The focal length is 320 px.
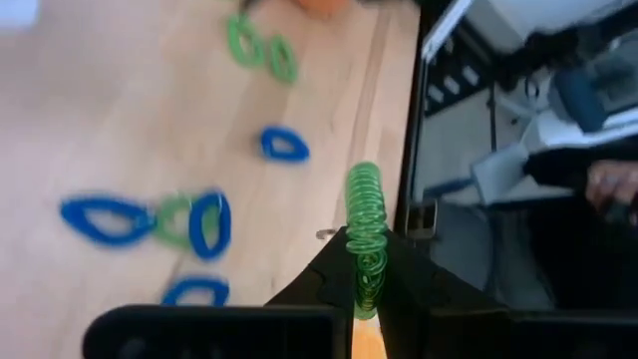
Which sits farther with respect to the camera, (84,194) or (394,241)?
(84,194)

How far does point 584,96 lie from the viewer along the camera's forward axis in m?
2.384

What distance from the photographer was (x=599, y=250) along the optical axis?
25.56 inches

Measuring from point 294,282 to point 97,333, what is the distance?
36mm

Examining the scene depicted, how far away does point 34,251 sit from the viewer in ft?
0.701

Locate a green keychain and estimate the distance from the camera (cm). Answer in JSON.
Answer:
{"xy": [366, 214], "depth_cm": 9.3}

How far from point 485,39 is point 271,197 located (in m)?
0.619

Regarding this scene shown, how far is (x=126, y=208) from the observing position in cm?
23.9

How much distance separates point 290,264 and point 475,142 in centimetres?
219.7

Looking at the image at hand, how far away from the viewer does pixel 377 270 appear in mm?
83

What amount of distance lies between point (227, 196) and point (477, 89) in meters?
0.655

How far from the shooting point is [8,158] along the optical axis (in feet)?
0.712

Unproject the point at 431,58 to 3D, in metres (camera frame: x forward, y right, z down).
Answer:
(0.567, 0.193, -0.220)

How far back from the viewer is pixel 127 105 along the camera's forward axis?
0.879ft

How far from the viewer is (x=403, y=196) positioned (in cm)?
43.5

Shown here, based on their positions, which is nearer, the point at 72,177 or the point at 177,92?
the point at 72,177

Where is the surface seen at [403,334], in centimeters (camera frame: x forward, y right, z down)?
(6.6, 1.7, 3.1)
